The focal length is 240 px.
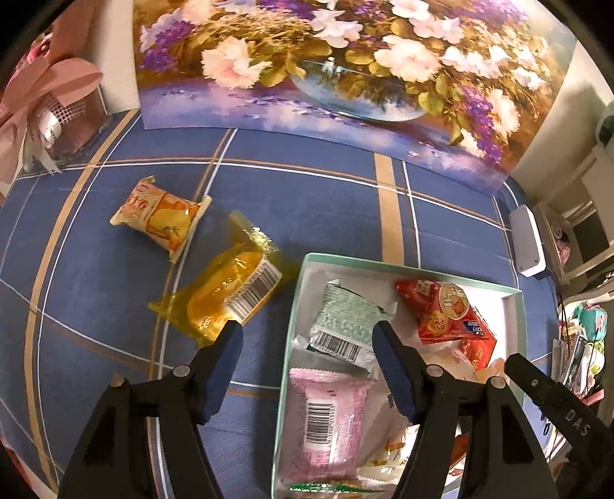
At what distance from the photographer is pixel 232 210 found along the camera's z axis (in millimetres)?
226

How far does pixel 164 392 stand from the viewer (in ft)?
0.20

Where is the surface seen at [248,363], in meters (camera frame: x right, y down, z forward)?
(-0.047, 0.082, 0.177)

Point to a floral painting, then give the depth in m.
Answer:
(326, 77), 0.208 m

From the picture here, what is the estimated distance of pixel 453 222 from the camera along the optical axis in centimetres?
26.6

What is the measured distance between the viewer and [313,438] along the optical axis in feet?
0.42

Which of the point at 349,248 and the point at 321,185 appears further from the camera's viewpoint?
the point at 321,185

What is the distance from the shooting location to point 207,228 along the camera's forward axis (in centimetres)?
21.5

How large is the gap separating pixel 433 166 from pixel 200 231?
323 millimetres

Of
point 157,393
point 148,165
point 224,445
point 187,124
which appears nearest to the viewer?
point 157,393

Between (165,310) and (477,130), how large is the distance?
0.41 meters

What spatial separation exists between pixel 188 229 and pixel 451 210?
31.8 centimetres

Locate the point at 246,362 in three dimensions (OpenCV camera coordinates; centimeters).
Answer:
(-4.9, 8.1, 17.7)

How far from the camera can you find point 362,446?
15.3 centimetres

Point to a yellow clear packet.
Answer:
[226, 292]

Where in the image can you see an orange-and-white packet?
(161, 215)

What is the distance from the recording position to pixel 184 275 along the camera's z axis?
0.20 metres

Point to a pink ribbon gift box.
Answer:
[50,111]

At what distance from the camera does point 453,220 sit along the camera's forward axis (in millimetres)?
267

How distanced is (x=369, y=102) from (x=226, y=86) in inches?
6.98

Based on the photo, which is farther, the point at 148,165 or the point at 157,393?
the point at 148,165
